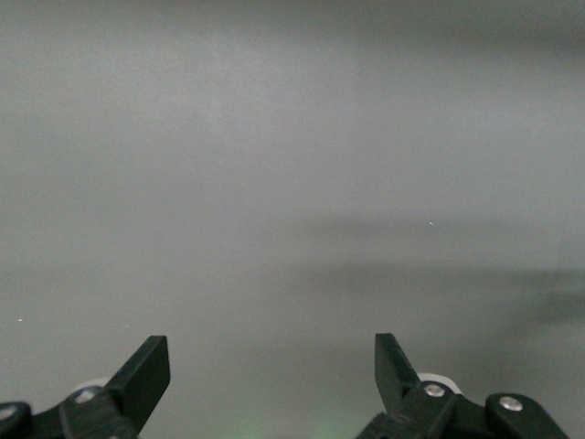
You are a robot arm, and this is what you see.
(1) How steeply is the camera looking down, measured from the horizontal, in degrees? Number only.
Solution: 77
